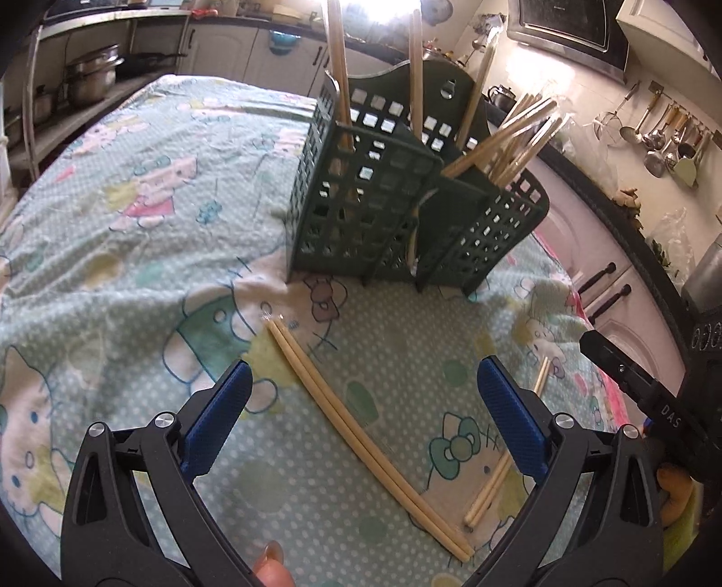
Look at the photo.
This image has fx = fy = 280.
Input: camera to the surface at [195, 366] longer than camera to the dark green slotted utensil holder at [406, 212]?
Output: No
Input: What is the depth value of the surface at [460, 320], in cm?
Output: 22 centimetres
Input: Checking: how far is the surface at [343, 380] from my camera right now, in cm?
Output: 15 centimetres
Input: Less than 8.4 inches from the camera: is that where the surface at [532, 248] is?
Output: No
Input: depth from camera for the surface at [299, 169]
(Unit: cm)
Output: 18 centimetres
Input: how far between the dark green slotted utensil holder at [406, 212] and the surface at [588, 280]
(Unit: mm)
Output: 530 millimetres
